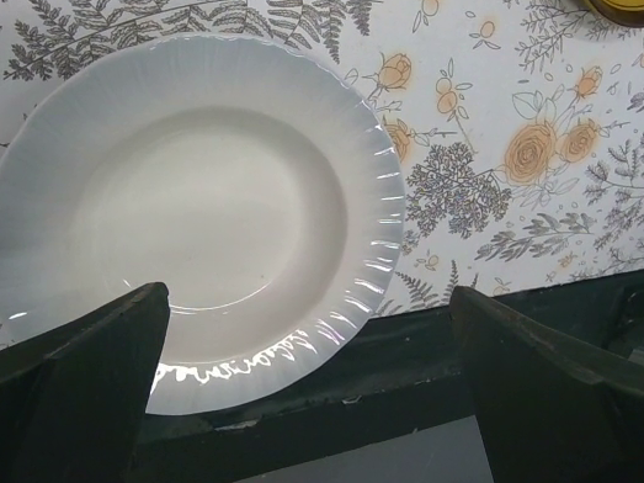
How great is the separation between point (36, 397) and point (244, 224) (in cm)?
16.7

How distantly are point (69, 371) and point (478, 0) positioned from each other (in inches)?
9.85

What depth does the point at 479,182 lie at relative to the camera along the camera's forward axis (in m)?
0.301

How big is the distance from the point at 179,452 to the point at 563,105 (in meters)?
0.325

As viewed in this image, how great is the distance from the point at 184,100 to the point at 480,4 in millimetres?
164

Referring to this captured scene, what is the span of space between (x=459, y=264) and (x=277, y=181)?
5.98 inches

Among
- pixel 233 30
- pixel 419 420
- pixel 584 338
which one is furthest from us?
pixel 584 338

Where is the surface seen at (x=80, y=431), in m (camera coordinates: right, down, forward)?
(-0.048, 0.038, 0.094)

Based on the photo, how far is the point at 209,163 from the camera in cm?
22.0

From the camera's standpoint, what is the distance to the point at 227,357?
0.824 feet

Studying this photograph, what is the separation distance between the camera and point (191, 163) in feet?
0.708

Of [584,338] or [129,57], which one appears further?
[584,338]

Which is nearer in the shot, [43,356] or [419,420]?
[43,356]

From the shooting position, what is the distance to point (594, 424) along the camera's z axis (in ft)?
0.249

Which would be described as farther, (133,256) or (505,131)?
(505,131)

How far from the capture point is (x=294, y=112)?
202 millimetres

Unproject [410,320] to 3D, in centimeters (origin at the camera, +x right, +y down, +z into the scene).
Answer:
(6.1, 5.5, 33.4)

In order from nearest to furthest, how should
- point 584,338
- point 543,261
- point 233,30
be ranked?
point 233,30, point 543,261, point 584,338

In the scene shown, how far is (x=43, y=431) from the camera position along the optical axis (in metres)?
0.081

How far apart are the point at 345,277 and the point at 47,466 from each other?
0.181 m

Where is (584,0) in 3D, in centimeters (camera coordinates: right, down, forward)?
(13.6, -12.5, 24.9)

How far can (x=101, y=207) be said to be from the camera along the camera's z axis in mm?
203

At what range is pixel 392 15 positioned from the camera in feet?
0.760
